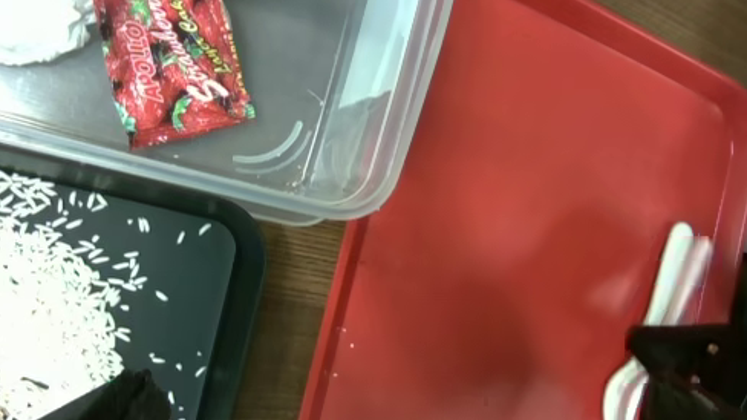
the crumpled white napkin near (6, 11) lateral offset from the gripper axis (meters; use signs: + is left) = +0.153
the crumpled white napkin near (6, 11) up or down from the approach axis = up
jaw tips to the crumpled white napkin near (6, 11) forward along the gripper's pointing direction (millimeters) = 135
